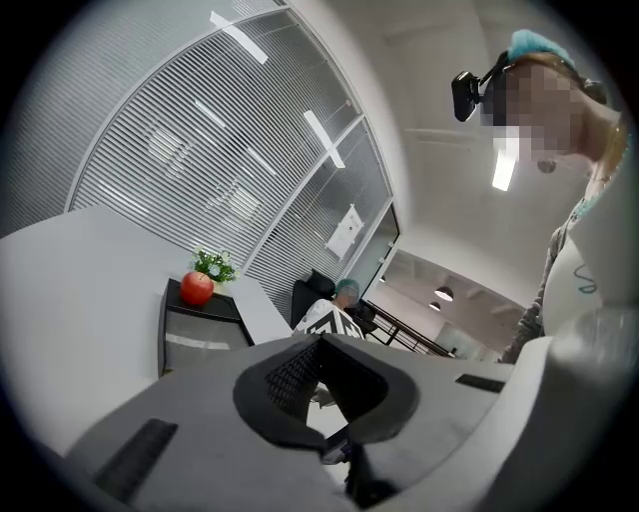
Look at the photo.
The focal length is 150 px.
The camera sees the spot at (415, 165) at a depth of 203.5 centimetres.
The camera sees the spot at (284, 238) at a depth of 107.6 centimetres.
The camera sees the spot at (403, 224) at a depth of 242.8 centimetres.
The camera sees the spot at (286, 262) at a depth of 116.1 centimetres.
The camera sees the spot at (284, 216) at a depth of 101.3 centimetres.
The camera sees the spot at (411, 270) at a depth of 360.0 centimetres.
